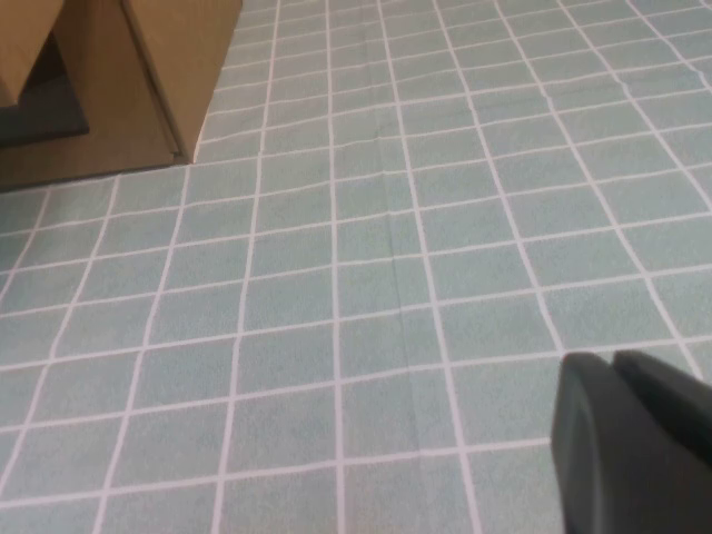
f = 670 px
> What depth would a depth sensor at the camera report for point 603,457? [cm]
About 6.2 centimetres.
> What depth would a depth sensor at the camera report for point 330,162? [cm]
About 43.0 centimetres.
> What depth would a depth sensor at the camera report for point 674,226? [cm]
About 33.6 centimetres.
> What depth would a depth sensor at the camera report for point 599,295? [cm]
About 31.0 centimetres.
